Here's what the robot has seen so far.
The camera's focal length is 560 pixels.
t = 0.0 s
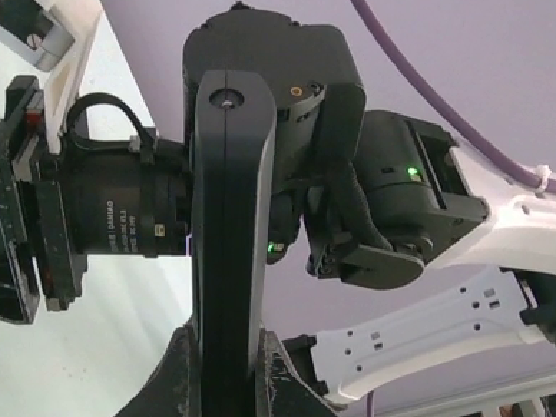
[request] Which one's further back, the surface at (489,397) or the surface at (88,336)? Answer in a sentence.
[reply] Of the surface at (489,397) and the surface at (88,336), the one sitting further away is the surface at (489,397).
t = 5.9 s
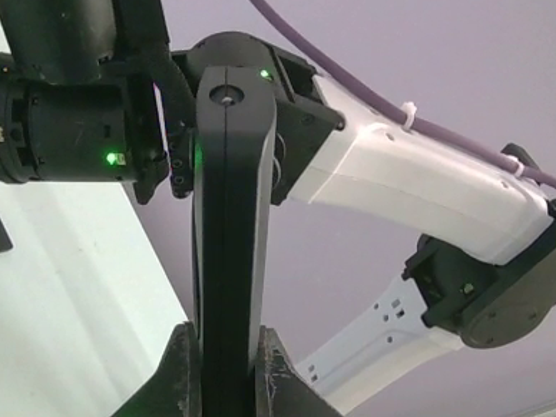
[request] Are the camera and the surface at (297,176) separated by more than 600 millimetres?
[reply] No
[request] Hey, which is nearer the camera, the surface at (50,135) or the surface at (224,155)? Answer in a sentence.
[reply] Comparing the surface at (50,135) with the surface at (224,155), the nearer to the camera is the surface at (224,155).
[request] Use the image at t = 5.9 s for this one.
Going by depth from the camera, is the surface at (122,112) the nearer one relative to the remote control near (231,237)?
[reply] No
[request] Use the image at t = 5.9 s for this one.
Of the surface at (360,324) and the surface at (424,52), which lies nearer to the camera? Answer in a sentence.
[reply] Out of the surface at (360,324) and the surface at (424,52), closest to the camera is the surface at (360,324).
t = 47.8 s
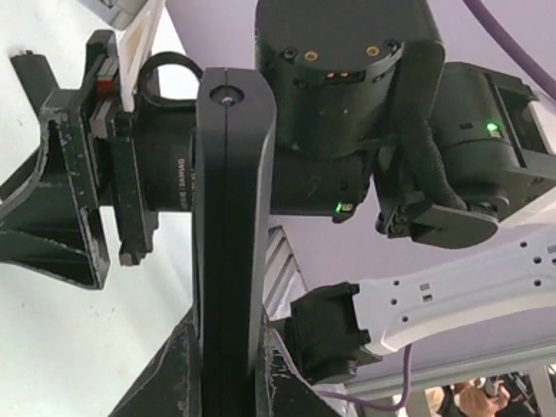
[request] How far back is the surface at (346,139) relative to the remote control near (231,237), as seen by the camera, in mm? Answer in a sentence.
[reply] With the remote control near (231,237) set to zero depth, the surface at (346,139) sits at 145 millimetres.
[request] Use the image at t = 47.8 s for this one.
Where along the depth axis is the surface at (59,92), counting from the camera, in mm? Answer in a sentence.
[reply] The camera sees the surface at (59,92) at a depth of 237 millimetres.
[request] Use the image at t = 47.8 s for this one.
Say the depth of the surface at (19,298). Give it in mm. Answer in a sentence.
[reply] The distance from the camera to the surface at (19,298) is 338 millimetres.
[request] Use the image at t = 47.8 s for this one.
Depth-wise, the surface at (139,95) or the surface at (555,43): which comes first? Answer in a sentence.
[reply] Between the surface at (555,43) and the surface at (139,95), the nearer to the camera turns out to be the surface at (139,95).
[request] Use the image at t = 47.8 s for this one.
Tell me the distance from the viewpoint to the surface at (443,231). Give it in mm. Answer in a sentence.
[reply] Seen from the camera, the surface at (443,231) lies at a depth of 275 millimetres.
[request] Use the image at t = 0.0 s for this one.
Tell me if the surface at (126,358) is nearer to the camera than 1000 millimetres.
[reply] Yes
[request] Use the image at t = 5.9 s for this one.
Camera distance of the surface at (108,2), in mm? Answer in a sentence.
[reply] The distance from the camera to the surface at (108,2) is 238 millimetres.
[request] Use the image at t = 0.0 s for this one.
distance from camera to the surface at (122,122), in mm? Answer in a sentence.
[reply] In camera coordinates, the surface at (122,122) has a depth of 660 millimetres.
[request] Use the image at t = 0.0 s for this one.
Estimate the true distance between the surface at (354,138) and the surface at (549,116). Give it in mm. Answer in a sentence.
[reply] The estimated distance from the surface at (549,116) to the surface at (354,138) is 612 millimetres.
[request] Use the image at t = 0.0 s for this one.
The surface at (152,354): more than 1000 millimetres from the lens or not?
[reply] No
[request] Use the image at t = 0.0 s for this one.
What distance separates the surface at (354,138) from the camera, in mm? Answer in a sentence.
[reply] In camera coordinates, the surface at (354,138) has a depth of 236 millimetres.
